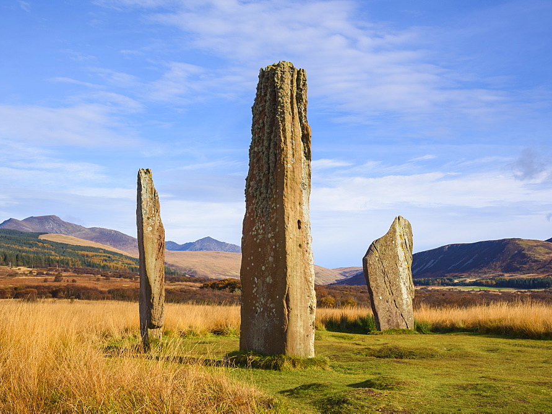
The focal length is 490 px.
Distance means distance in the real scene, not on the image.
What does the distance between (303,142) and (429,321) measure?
28.5 feet

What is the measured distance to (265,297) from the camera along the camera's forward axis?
7623 mm

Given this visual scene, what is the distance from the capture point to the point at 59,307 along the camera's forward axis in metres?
15.8

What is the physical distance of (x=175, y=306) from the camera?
57.4 ft

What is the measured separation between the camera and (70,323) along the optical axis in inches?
367

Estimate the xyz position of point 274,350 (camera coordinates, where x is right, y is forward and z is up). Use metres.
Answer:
(-0.02, 7.46, -2.16)

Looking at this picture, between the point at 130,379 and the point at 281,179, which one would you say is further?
the point at 281,179

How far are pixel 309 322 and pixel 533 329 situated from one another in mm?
7208

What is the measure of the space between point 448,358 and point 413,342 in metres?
2.31

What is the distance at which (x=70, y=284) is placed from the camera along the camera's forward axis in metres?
37.3

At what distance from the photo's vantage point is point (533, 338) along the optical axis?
11.9m

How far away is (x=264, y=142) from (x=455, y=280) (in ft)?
250

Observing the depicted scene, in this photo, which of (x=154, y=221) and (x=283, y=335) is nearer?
(x=283, y=335)

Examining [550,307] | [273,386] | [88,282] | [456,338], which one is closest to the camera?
[273,386]

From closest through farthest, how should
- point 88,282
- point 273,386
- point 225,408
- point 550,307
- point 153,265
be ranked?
point 225,408 < point 273,386 < point 153,265 < point 550,307 < point 88,282

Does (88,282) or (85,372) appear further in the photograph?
(88,282)

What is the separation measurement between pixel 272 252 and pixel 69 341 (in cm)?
318

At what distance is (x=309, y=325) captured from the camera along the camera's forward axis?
766cm

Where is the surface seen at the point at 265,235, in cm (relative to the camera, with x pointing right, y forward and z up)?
(-16, 773, -44)

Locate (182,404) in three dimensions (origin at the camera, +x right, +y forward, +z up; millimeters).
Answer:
(-823, 4351, -1743)

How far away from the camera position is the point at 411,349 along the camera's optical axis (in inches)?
373

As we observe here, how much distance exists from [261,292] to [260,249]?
0.66 meters

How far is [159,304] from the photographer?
32.0ft
